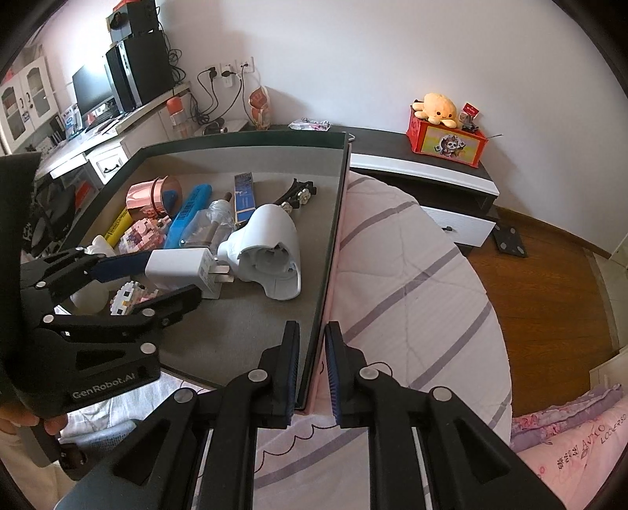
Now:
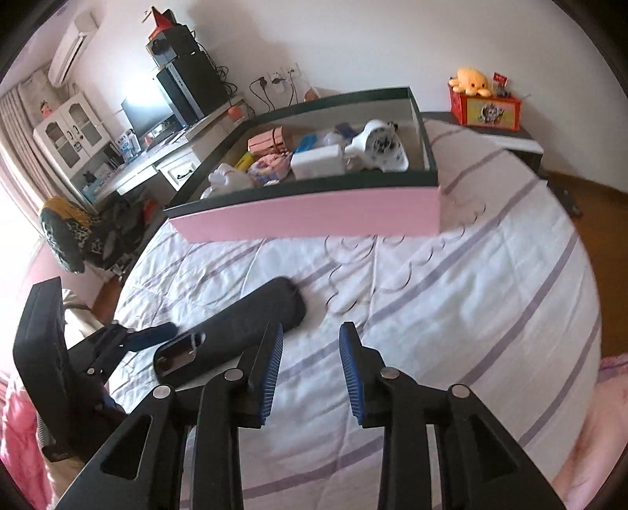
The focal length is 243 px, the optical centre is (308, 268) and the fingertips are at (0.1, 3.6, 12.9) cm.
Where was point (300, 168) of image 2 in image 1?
[156, 277]
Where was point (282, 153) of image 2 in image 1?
[160, 218]
